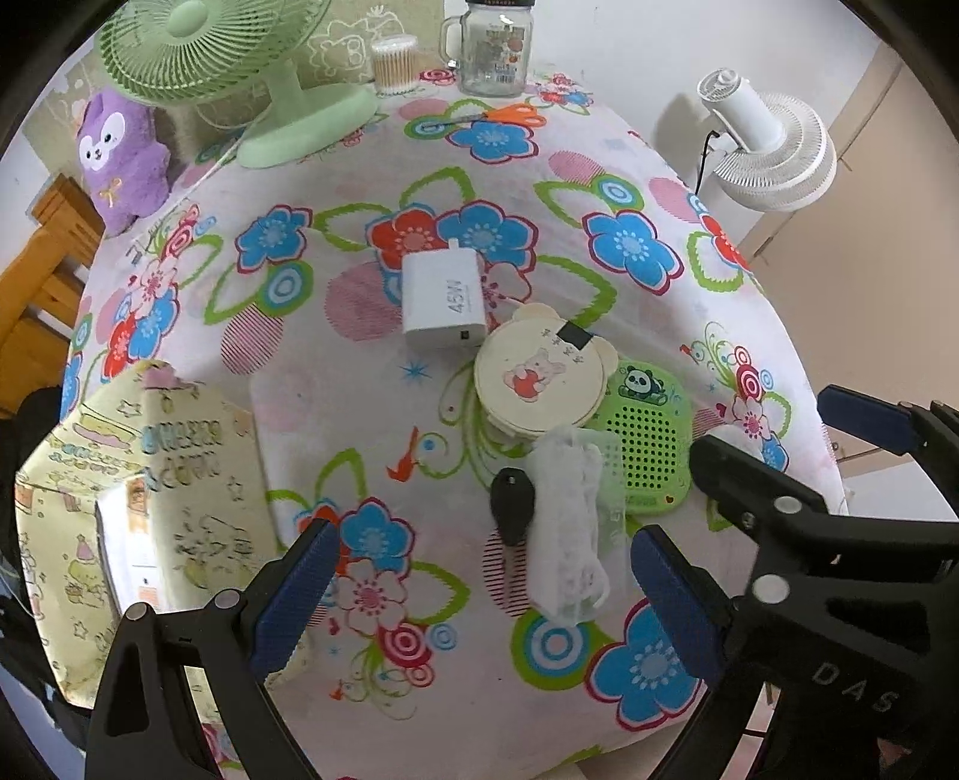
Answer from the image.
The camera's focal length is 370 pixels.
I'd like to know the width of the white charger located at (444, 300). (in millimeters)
46 mm.
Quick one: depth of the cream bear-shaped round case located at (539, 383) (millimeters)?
198 mm.
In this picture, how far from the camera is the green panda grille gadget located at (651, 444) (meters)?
0.197 m.
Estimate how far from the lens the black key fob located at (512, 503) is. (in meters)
0.177 m.
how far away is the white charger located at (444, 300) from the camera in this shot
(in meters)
0.195 m.
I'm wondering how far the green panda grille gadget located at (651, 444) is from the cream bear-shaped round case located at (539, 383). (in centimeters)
7.5 cm.
